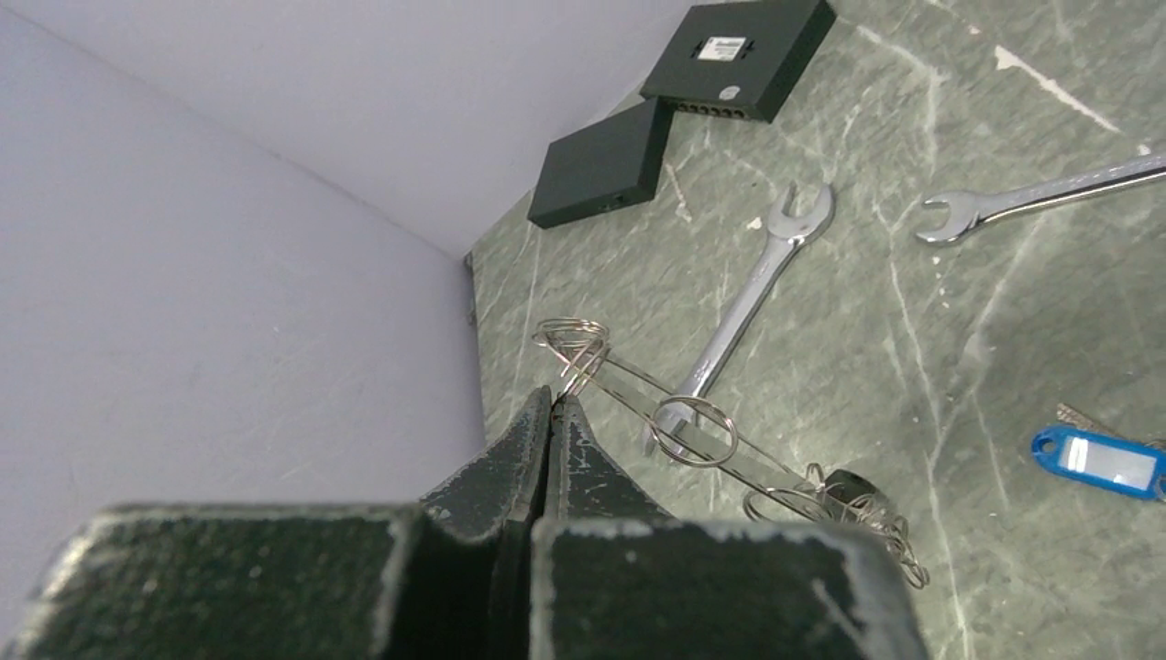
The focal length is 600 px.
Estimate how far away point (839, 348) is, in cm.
36.4
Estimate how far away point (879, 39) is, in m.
0.433
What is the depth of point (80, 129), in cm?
47.9
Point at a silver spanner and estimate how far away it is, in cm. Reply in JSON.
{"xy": [978, 209], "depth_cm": 33.0}
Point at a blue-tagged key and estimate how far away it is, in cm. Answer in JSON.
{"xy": [1115, 464], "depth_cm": 25.0}
